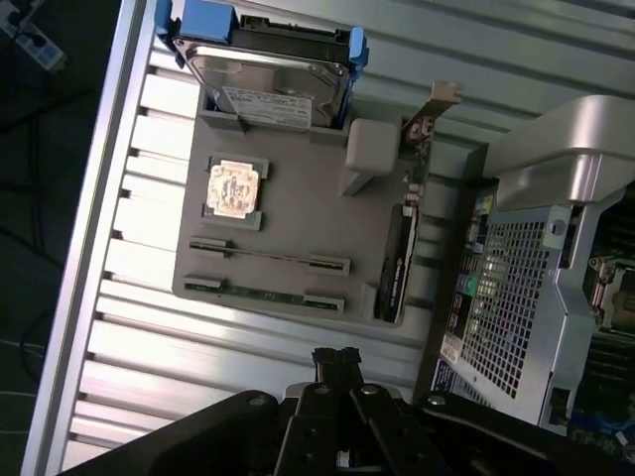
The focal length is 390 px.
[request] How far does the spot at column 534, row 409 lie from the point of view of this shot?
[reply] 21.4 cm
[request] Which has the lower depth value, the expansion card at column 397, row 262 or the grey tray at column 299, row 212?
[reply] the expansion card
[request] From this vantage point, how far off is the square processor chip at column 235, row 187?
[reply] 34.9 cm
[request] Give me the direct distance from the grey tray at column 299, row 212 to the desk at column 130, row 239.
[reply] 16.5 cm
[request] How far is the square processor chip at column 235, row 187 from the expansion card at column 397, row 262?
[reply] 15.7 cm
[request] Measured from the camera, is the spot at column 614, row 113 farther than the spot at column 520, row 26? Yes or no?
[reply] no
